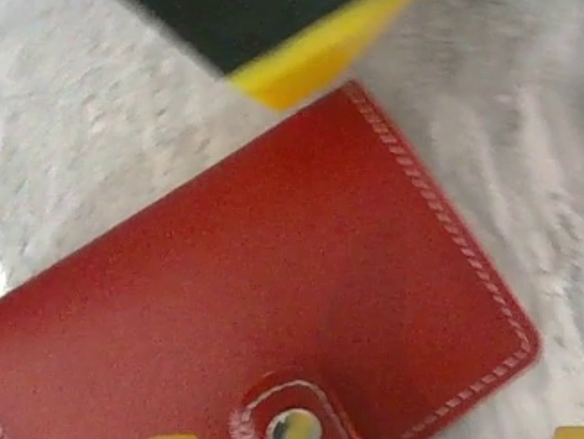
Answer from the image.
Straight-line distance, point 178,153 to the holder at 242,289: 46 millimeters.
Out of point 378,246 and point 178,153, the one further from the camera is point 178,153.
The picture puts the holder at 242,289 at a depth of 147 millimeters.
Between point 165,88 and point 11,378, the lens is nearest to point 11,378.
